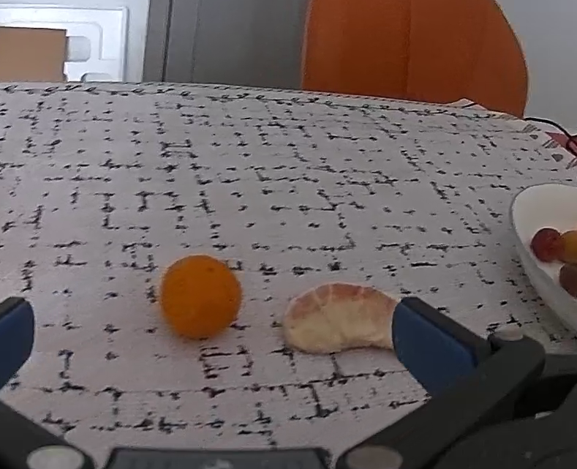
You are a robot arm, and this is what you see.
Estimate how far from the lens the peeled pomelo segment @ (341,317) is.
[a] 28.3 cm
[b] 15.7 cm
[a]

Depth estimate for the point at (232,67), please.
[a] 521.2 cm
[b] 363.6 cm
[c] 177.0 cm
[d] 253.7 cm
[c]

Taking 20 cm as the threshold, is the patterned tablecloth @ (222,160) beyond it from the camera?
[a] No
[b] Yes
[b]

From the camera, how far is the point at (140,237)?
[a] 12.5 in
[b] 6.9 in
[a]

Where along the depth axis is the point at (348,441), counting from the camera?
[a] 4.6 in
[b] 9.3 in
[b]

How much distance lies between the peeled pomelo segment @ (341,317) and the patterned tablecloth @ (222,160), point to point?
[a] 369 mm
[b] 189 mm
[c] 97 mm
[b]

